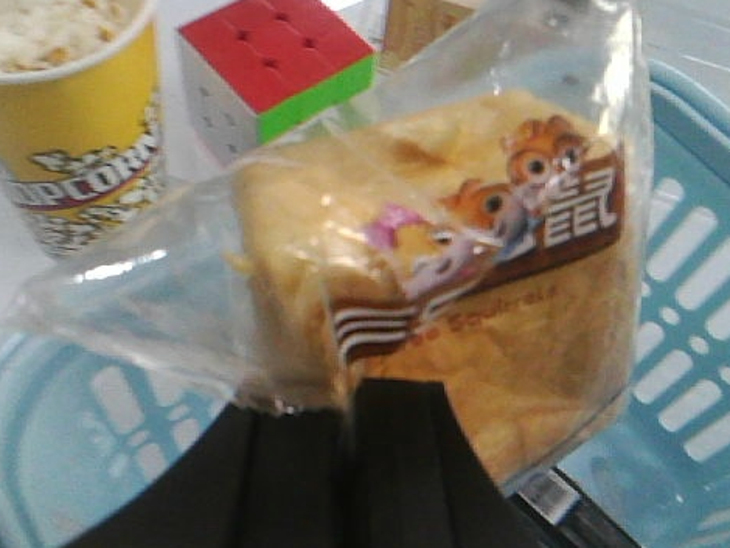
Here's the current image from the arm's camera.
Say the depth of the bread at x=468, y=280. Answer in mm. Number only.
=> 118
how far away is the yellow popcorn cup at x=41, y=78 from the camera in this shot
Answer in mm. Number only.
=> 323
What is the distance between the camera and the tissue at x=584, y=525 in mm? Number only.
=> 348
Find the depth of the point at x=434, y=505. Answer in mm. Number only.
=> 84
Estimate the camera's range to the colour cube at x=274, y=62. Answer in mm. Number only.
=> 453
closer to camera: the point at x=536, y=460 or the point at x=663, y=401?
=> point at x=536, y=460
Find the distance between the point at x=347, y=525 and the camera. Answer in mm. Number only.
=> 87
